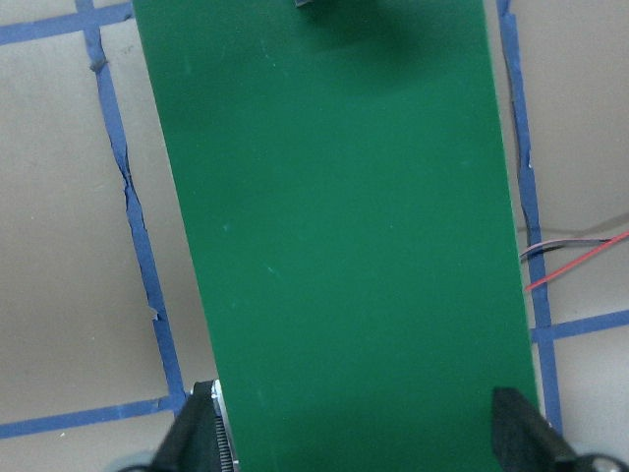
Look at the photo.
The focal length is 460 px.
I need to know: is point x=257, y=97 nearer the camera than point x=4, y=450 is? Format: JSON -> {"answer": true}
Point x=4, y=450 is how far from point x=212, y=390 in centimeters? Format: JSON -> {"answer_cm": 16.8}
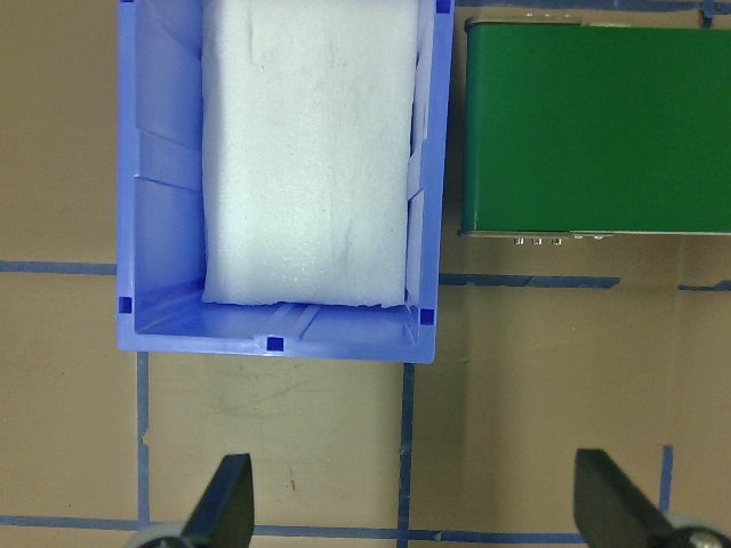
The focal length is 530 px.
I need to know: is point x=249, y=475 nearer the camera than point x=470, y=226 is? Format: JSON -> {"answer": true}
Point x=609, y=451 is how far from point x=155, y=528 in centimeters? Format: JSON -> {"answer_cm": 42.3}
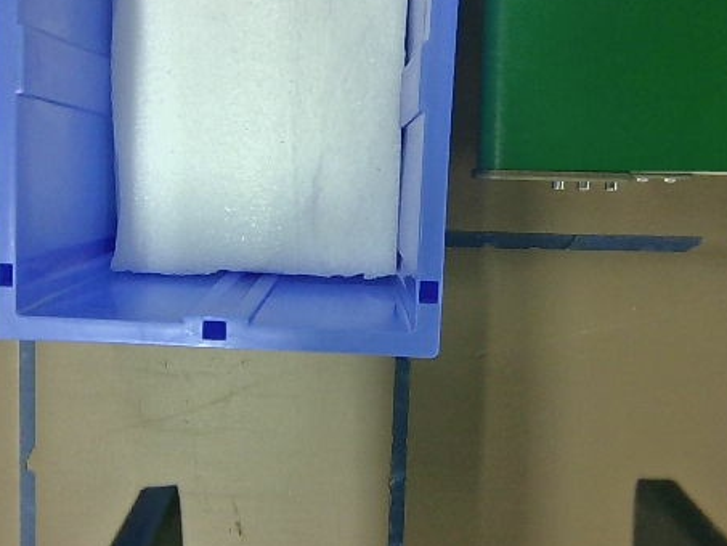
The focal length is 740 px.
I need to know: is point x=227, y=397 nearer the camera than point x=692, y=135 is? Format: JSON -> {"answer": false}
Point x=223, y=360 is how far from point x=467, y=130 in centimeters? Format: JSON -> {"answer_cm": 21.1}
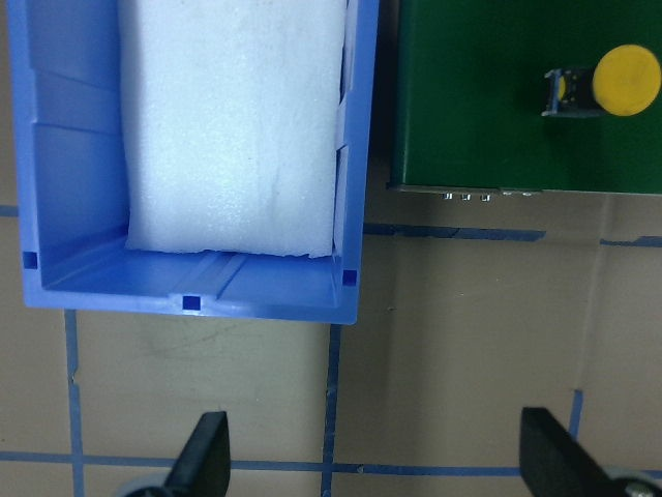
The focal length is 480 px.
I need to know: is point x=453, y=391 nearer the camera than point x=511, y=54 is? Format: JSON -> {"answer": false}
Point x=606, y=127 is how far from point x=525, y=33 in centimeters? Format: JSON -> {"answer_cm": 9.0}
